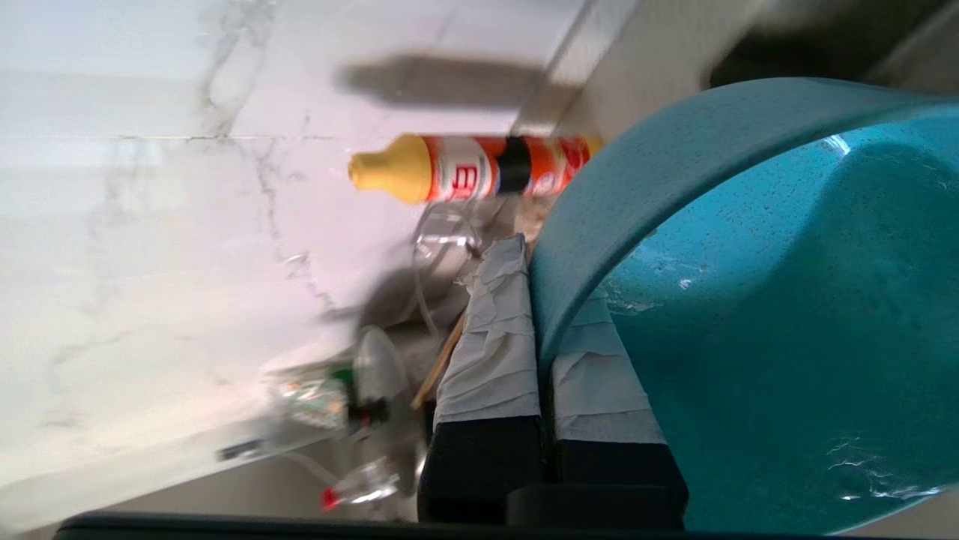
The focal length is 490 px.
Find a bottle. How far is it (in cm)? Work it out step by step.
Location: (454, 167)
Endpoints: (474, 136), (474, 198)
Apparent span = 198 - 136 = 62 px
True span ≈ 4.8 cm
Distance from the camera = focal length × true span / apparent span = 490 × 4.8 / 62 = 37.9 cm
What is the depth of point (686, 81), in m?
0.385
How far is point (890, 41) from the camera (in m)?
0.416
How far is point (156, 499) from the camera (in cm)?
126.6
